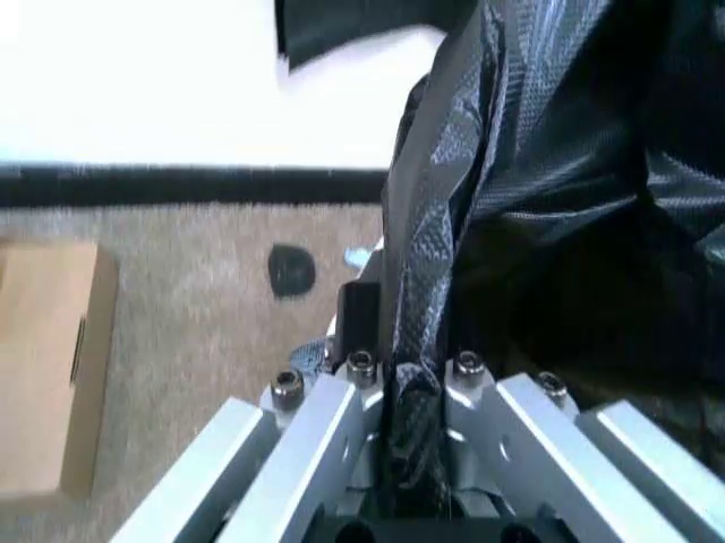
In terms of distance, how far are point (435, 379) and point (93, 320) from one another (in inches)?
15.50

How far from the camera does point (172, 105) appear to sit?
1.296ft

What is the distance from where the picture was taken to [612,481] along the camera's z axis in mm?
60

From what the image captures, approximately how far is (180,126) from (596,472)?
1.491 ft

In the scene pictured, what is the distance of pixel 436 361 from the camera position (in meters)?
0.09

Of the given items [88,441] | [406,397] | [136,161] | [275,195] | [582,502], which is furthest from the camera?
[275,195]

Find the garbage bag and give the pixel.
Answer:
[453,215]

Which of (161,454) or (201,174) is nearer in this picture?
(161,454)

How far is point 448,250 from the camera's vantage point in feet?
0.30

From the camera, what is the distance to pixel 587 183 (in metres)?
0.13

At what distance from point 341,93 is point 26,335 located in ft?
1.18

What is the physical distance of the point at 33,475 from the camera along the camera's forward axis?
293 mm

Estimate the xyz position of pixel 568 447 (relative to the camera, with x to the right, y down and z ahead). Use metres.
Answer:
(0.037, 0.023, 0.065)

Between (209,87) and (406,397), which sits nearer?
(406,397)

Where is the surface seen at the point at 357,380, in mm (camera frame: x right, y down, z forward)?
(-1, 20, 92)

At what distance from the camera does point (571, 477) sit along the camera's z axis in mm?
61

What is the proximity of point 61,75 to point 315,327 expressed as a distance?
323 millimetres

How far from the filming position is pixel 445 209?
0.309 feet
